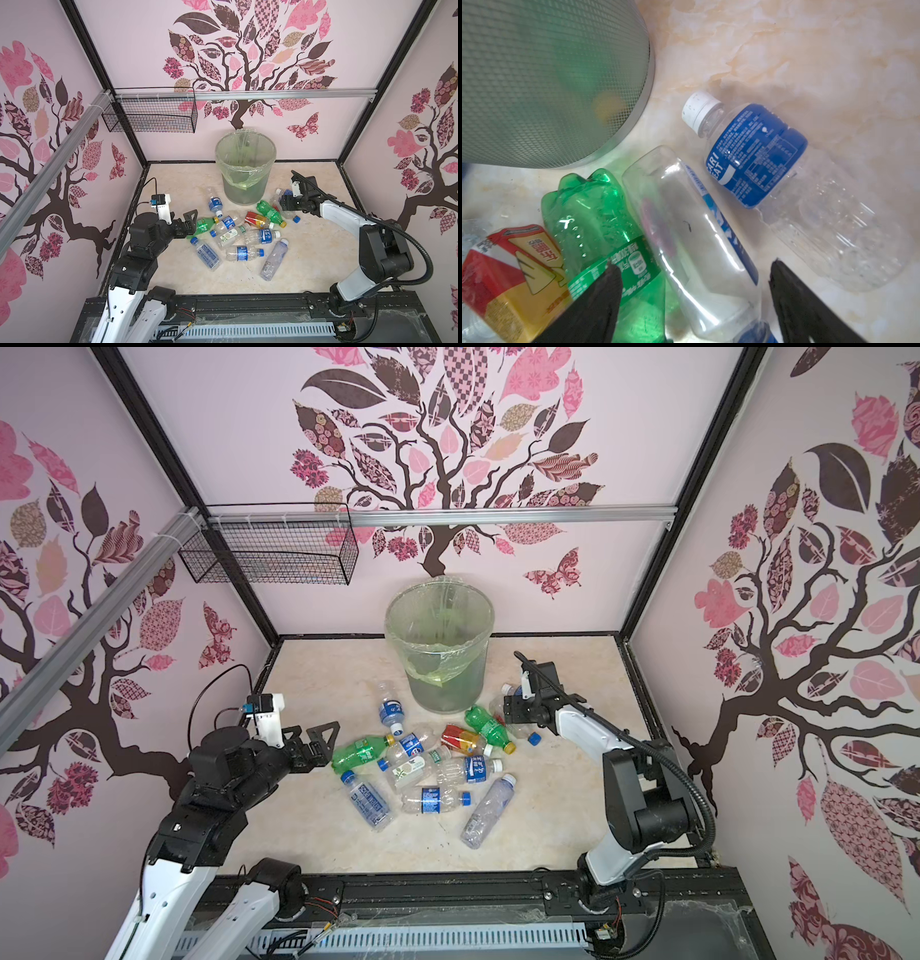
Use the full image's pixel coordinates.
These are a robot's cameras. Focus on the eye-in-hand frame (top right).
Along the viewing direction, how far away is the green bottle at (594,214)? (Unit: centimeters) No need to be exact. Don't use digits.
fifteen centimetres
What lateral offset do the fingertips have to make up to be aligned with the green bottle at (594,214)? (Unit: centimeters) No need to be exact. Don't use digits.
eight centimetres left
